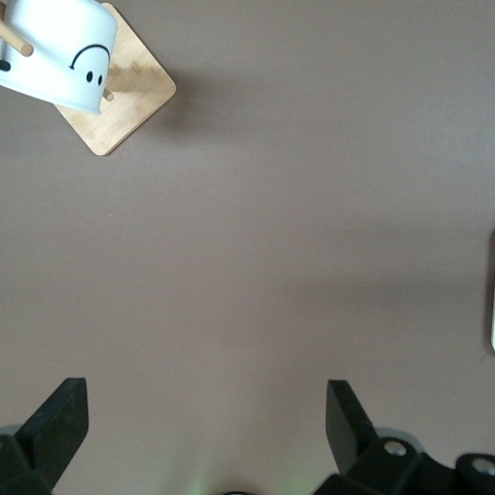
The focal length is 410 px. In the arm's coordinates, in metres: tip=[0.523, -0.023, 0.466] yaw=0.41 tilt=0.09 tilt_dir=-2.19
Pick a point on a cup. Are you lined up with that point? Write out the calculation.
Cup: at (69, 30)
Going straight down, the gripper lands at: (250, 246)
Error right in the picture ≈ -0.126 m
Error up in the picture ≈ 0.211 m
Picture right, in the arm's axes = (cos(yaw), sin(yaw)) = (cos(0.41), sin(0.41)) = (0.917, 0.399)
Picture up, in the arm's axes = (-sin(yaw), cos(yaw)) = (-0.399, 0.917)
Move = error right * picture right + error up * picture up = -0.126 * (0.917, 0.399) + 0.211 * (-0.399, 0.917) = (-0.200, 0.143) m
New position = tip + move = (0.523, -0.023) + (-0.200, 0.143) = (0.323, 0.120) m
Length of the move = sqrt((-0.200)^2 + 0.143^2) = 0.246 m
Lined up (within 0.02 m)? 0.246 >= 0.02, so no
